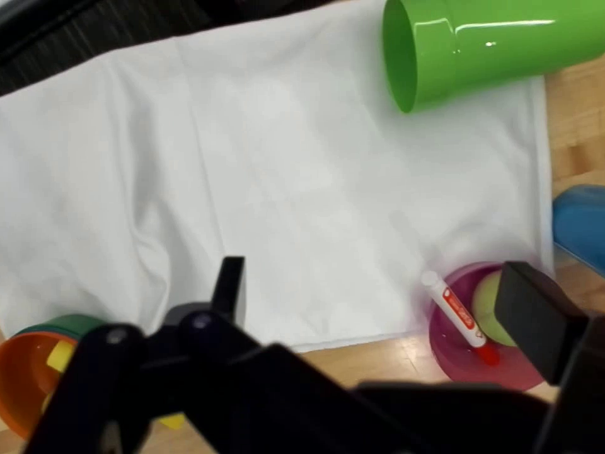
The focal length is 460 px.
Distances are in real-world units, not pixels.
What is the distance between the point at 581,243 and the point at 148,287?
0.38 m

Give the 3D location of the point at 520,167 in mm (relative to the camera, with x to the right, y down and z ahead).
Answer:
(191, -52, 410)

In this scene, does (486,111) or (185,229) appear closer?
(486,111)

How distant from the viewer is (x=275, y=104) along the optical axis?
1.355 feet

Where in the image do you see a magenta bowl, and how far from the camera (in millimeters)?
[453, 357], 435 millimeters

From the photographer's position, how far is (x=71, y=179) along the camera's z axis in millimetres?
429

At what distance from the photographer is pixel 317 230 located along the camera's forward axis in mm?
435

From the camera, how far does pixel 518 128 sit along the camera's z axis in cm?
40.3

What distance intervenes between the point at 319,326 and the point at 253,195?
14.4 centimetres

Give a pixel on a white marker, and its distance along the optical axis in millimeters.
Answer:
(457, 312), 394 millimeters

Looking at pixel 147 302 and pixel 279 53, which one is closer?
pixel 279 53

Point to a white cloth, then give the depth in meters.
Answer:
(290, 157), 0.423 meters

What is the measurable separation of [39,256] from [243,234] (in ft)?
0.66

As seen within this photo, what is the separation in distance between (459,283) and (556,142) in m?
0.15

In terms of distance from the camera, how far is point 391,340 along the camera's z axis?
459 mm

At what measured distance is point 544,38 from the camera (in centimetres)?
33.0

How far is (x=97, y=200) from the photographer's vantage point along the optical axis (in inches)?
17.01

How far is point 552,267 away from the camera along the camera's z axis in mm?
423

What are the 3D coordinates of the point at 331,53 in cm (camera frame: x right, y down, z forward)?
(2.5, -15.0, 40.0)

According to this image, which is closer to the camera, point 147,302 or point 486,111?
point 486,111

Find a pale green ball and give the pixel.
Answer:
(487, 303)
